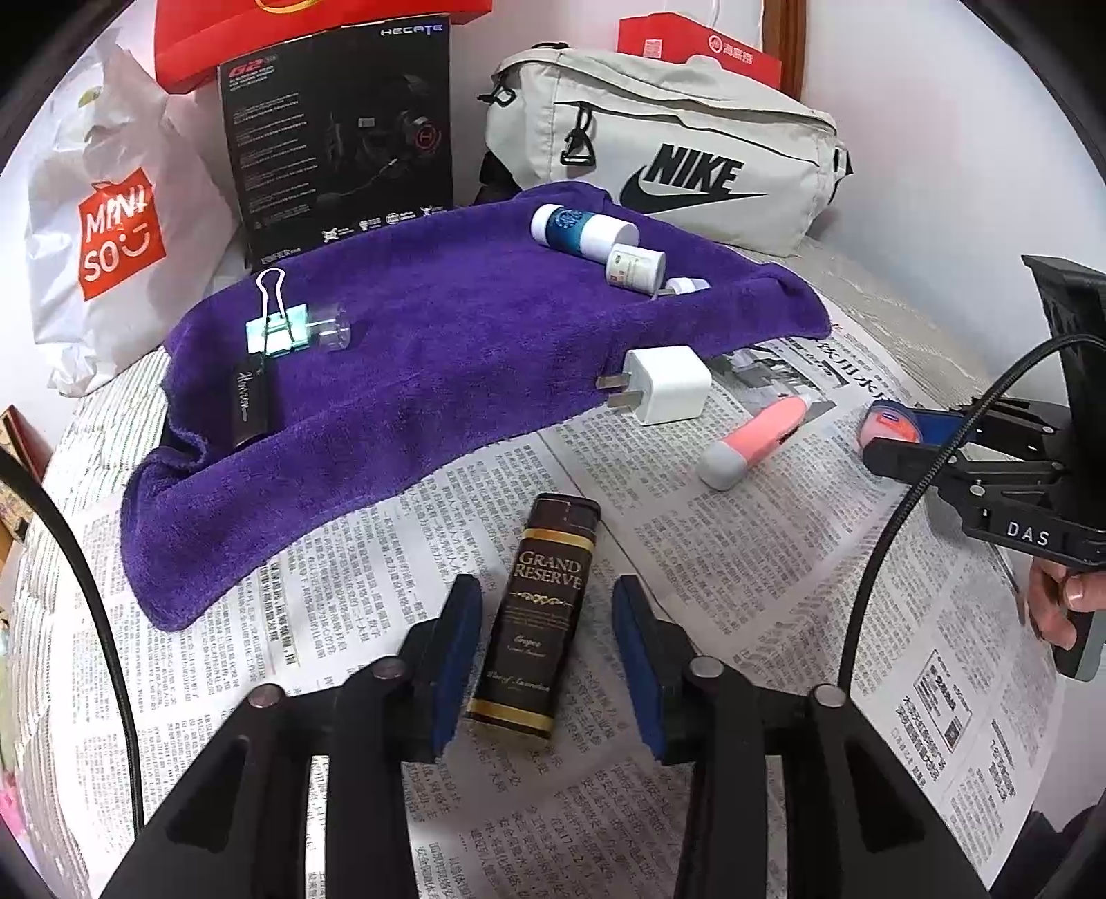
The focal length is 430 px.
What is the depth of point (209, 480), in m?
0.107
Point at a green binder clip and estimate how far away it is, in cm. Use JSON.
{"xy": [277, 332], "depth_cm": 20.0}
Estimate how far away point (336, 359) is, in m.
0.199
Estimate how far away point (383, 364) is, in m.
0.194
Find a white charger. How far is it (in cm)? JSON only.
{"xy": [668, 384], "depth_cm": 15.9}
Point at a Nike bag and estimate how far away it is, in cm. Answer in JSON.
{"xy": [678, 160], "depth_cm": 28.8}
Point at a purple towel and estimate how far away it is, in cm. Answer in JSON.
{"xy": [443, 346], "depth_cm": 20.3}
